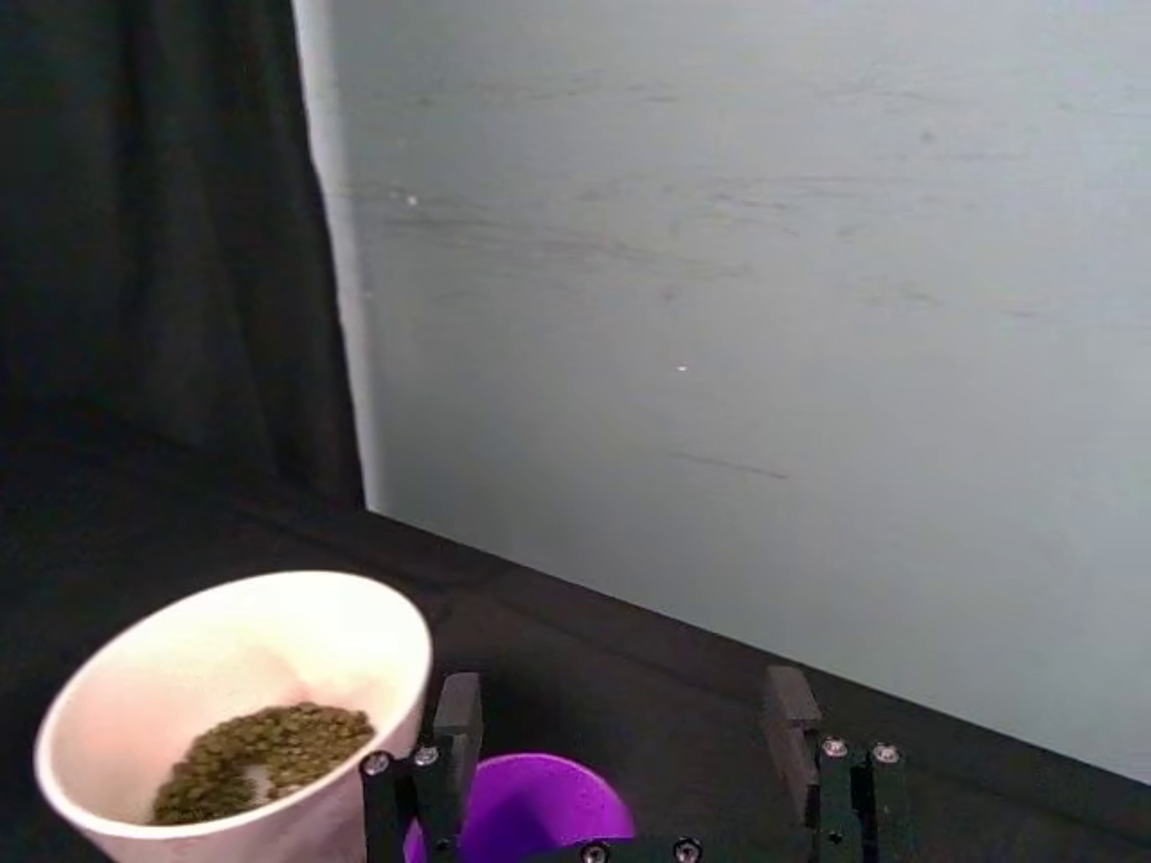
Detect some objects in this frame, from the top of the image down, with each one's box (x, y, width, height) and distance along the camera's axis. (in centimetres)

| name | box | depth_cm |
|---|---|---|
| black curtain | [0, 0, 361, 503] | 76.1 |
| purple cup | [405, 753, 230, 110] | 22.1 |

